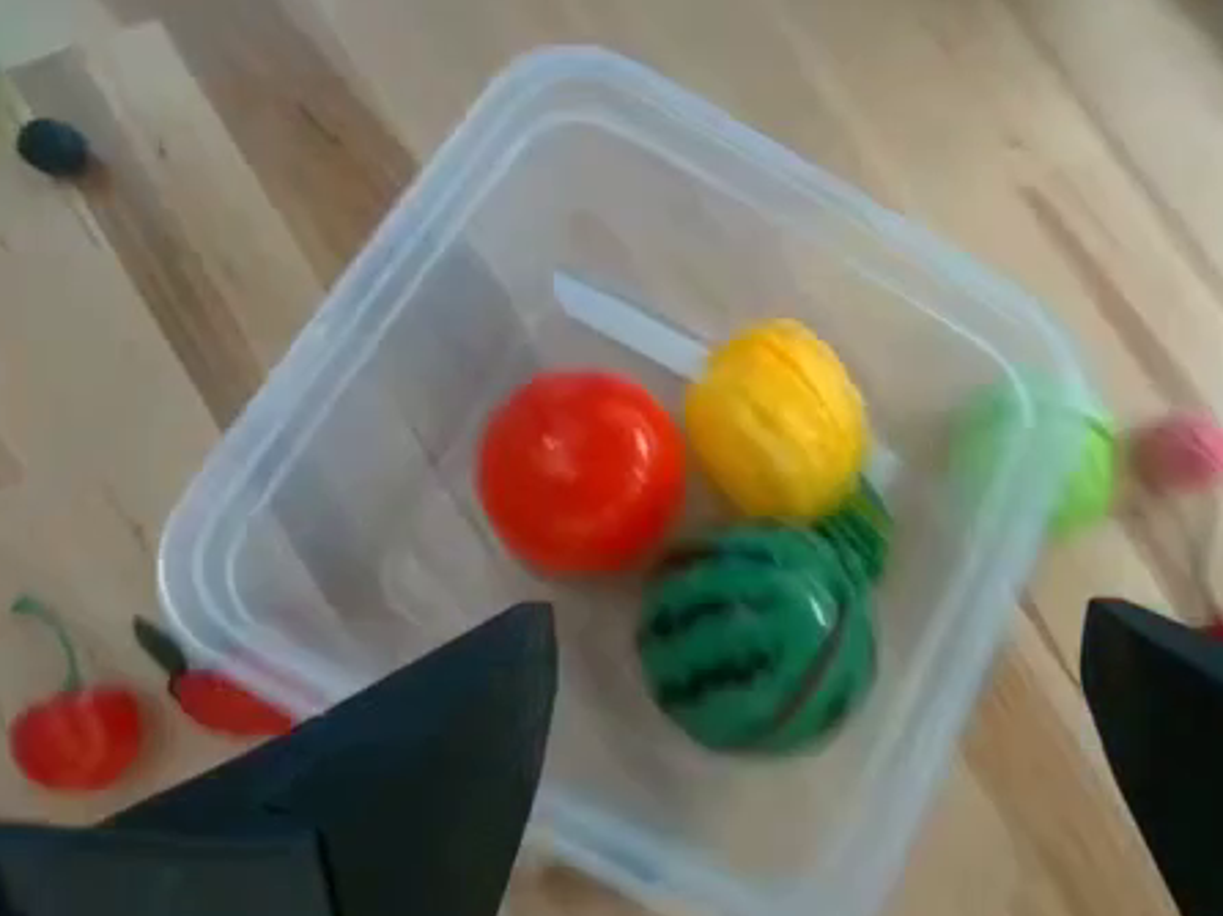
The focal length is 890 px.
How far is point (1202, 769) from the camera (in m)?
0.083
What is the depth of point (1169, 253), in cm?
32.7
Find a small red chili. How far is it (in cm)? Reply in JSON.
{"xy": [223, 706], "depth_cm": 22.6}
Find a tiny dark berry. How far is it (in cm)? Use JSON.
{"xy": [53, 143], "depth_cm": 24.7}
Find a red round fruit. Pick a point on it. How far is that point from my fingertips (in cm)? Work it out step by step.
Where the fingertips would meet: pixel (830, 639), depth ≈ 10.9 cm
Red round fruit: pixel (579, 467), depth ≈ 22.8 cm
Forward = object depth - fingertip depth = 22.8 - 10.9 = 11.9 cm
Right of the fingertips ≈ -5.2 cm
Down from the fingertips ≈ -2.4 cm
Straight-line distance = √(forward² + right² + down²) = √(11.9² + (-5.2)² + (-2.4)²) = 13.2 cm
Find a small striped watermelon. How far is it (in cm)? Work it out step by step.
Location: (758, 634)
Opposite edges: (640, 639), (873, 639)
Size in the image = 873 - 640 = 233 px
Physical size ≈ 5.8 cm
Depth = focal length × physical size / size in the image = 890 × 5.8 / 233 = 22.2 cm
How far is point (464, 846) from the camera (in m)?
0.080
